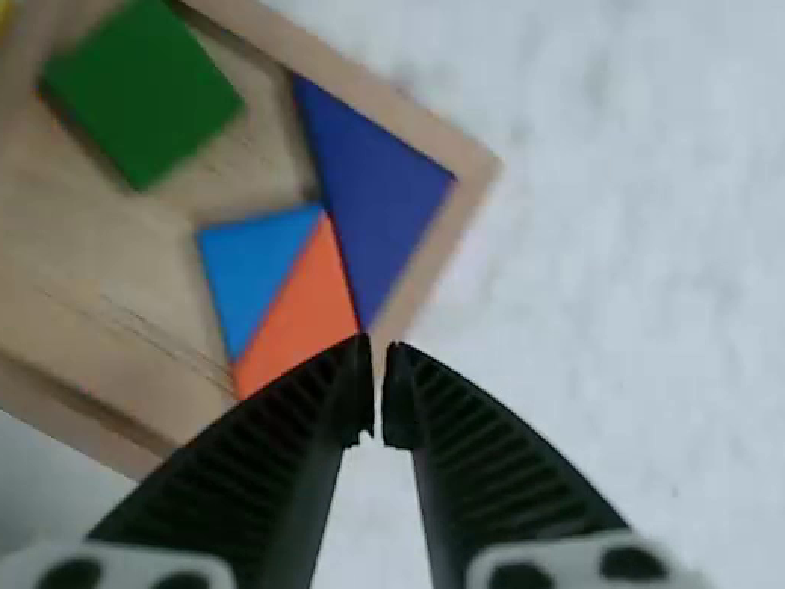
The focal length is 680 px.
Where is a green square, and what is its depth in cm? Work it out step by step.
Pixel: (139, 84)
Opposite edges: (94, 31), (191, 153)
Size in pixels = √((191 - 94)² + (153 - 31)²) = 156 px
Actual size ≈ 3.6 cm
Distance from the camera = focal length · actual size / size in pixels = 680 · 3.6 / 156 = 15.7 cm
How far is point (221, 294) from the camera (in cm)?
17.5
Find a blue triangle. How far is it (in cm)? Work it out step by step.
Pixel: (384, 190)
Opposite edges: (325, 203), (444, 169)
Size in pixels = √((444 - 325)² + (203 - 169)²) = 124 px
Actual size ≈ 3.2 cm
Distance from the camera = focal length · actual size / size in pixels = 680 · 3.2 / 124 = 17.5 cm
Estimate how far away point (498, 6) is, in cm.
18.2
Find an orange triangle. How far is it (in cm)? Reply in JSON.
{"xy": [310, 315], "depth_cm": 17.8}
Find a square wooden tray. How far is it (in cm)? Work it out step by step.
Pixel: (59, 303)
Opposite edges: (57, 437), (292, 26)
Size in pixels = √((292 - 57)² + (437 - 26)²) = 473 px
Actual size ≈ 12.4 cm
Distance from the camera = focal length · actual size / size in pixels = 680 · 12.4 / 473 = 17.8 cm
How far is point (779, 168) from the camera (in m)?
0.197
